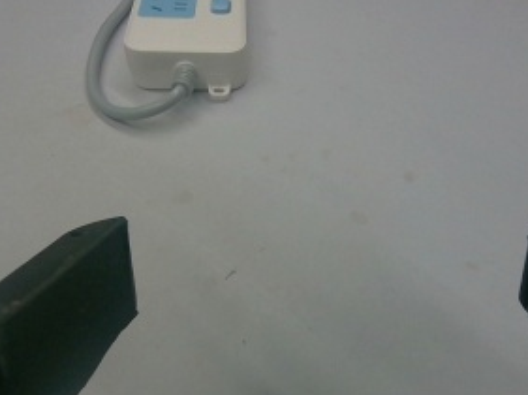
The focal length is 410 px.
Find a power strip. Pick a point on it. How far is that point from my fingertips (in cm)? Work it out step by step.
Where the fingertips would meet: pixel (322, 230), depth ≈ 11.2 cm
Power strip: pixel (186, 23), depth ≈ 24.4 cm
Ahead = object depth − fingertip depth = 24.4 − 11.2 = 13.2 cm
Right of the fingertips ≈ -7.1 cm
Down from the fingertips ≈ -11.6 cm
Distance = √(ahead² + right² + down²) = √(13.2² + (-7.1)² + (-11.6)²) = 19.0 cm
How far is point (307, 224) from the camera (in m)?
0.202
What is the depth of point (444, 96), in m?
0.268
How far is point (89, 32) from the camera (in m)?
0.282
